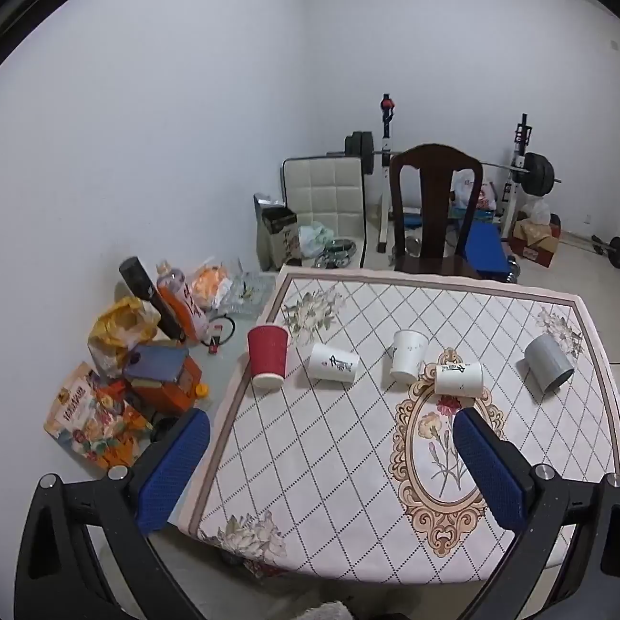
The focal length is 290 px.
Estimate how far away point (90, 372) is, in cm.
44.7
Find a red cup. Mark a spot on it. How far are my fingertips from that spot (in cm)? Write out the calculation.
Where the fingertips would meet: at (329, 399), depth ≈ 13.1 cm
Red cup: at (269, 341), depth ≈ 58.8 cm
Ahead = object depth - fingertip depth = 58.8 - 13.1 = 45.7 cm
Right of the fingertips ≈ -12.4 cm
Down from the fingertips ≈ 0.2 cm
Total distance = √(ahead² + right² + down²) = √(45.7² + (-12.4)² + 0.2²) = 47.4 cm
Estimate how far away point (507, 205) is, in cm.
187.9
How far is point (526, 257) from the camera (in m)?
1.90
